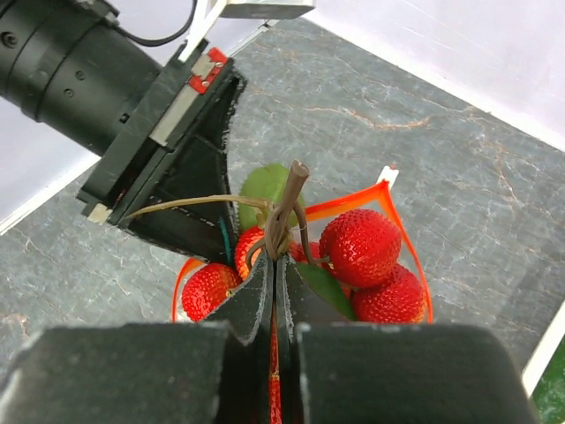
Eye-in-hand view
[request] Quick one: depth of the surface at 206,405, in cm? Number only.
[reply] 3.1
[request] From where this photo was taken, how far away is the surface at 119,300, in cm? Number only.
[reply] 43.5
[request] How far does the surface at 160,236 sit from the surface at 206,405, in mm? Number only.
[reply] 173
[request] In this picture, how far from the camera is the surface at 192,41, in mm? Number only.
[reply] 146
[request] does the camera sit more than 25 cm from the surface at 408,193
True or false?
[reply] true
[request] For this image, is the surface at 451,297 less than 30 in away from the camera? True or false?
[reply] true
